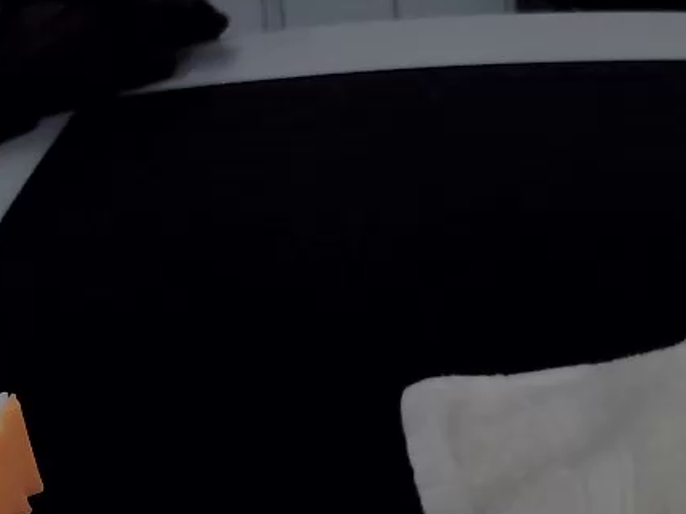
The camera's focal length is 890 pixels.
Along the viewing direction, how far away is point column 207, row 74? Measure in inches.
29.6 inches
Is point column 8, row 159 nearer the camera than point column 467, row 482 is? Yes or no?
no
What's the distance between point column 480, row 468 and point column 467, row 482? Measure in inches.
0.4 inches
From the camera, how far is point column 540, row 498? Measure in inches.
12.5 inches
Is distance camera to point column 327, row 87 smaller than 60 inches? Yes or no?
yes
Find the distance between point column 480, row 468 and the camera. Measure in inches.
13.3 inches
